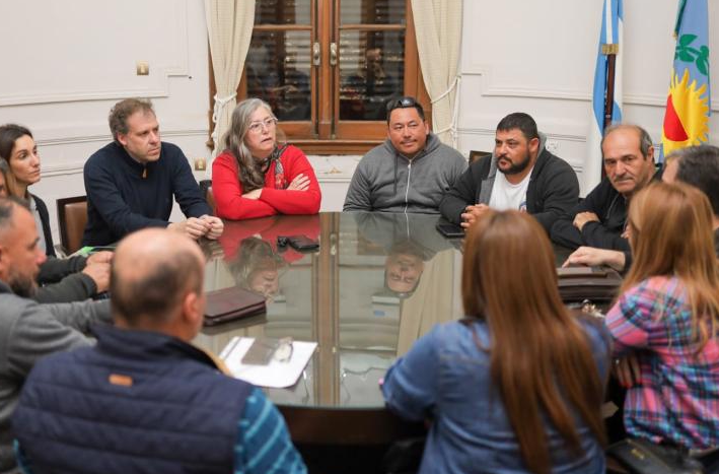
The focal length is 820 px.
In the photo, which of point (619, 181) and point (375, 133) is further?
point (375, 133)

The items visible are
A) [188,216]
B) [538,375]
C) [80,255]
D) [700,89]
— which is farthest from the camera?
[700,89]

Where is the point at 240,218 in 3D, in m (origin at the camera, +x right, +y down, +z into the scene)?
(-0.53, -0.08, 3.61)

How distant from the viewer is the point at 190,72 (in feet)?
18.6

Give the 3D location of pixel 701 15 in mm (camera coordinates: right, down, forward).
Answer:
(1828, -1183, 4450)

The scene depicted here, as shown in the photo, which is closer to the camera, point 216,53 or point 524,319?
point 524,319

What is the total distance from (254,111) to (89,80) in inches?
87.2

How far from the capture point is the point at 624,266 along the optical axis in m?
2.85

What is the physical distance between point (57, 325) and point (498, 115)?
4300mm

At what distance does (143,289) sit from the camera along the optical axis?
4.78 feet

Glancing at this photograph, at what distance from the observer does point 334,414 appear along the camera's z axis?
1787mm

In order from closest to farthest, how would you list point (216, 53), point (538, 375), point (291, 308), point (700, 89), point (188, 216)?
point (538, 375) → point (291, 308) → point (188, 216) → point (700, 89) → point (216, 53)

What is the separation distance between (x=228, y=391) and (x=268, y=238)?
196cm

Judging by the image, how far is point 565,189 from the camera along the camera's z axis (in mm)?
3508

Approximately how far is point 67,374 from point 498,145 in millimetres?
2531

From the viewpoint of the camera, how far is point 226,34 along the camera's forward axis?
5.56m

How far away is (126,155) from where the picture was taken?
365 centimetres

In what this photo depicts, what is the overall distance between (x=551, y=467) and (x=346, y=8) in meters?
4.68

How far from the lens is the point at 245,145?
3.74 meters

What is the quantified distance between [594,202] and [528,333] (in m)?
1.95

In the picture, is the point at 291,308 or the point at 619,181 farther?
the point at 619,181

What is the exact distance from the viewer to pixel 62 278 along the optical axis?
2.82m

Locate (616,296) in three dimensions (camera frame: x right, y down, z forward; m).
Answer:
(0.73, 0.17, 2.36)
